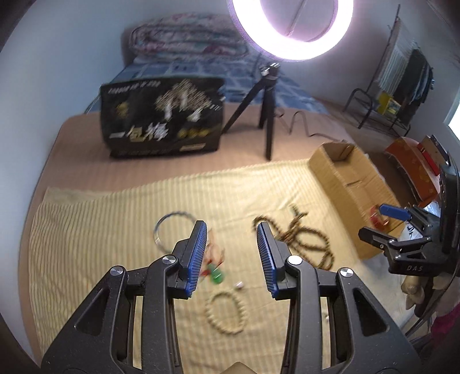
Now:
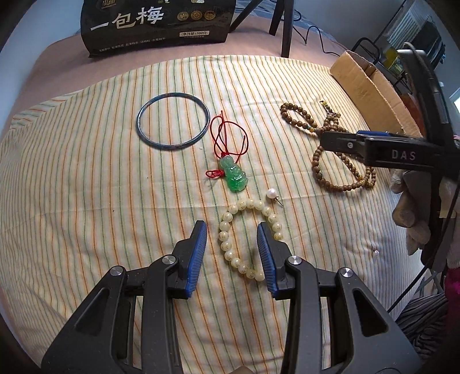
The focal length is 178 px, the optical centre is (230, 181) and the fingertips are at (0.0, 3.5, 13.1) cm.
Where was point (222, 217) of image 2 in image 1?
[207, 297]
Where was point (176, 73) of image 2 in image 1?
[179, 192]
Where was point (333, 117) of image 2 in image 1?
[298, 219]
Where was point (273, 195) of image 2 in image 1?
[239, 286]
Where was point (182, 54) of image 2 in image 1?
[184, 168]
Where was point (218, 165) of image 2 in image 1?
[206, 267]
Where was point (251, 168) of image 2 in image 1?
[226, 269]
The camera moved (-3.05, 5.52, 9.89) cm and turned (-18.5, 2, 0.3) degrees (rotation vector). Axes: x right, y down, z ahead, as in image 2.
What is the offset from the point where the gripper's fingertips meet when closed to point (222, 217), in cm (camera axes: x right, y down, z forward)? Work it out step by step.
In image 1: (207, 297)
Lens distortion: too large to triangulate
Estimated depth ≈ 13.2 cm
Right of the camera = (x − centre x) × depth ÷ focal length = (222 − 230) × 13.2 ÷ 178 = -0.6 cm
Down from the camera = (y − centre y) × depth ÷ focal length = (217 − 181) × 13.2 ÷ 178 = 2.7 cm
Offset = (right, down, depth) − fingertips = (-0.6, 2.7, 13.2) − (0.0, 3.5, 13.1) = (-0.6, -0.8, 0.1) cm
Between the fingers? yes
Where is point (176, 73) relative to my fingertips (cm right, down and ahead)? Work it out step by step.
In image 1: (179, 192)
Lens distortion: too large to triangulate
Estimated depth ≈ 17.5 cm
Right of the camera ≈ -6.4 cm
Down from the camera ≈ -12.8 cm
Offset = (right, down, depth) − fingertips = (-6.4, -12.8, 17.5) − (0.0, 3.5, 13.1) = (-6.4, -16.3, 4.4) cm
Between the fingers? no
